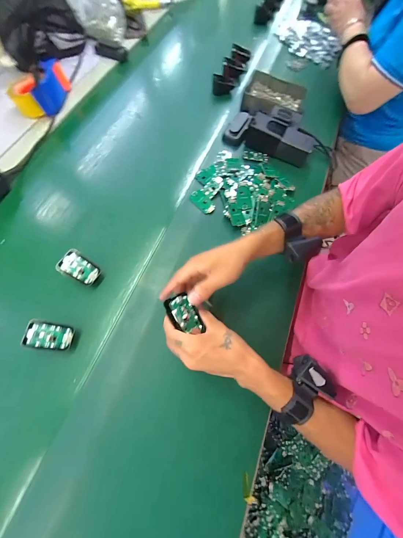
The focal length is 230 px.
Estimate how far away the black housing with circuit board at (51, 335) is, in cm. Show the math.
Opposite edges: (24, 332), (73, 341)
Actual span ≈ 8.2 cm
Span in the image = √((73 − 24)² + (341 − 332)²) = 50 px
Distance from the camera = focal length × actual span ÷ span in the image = 230 × 8.2 ÷ 50 = 37.7 cm
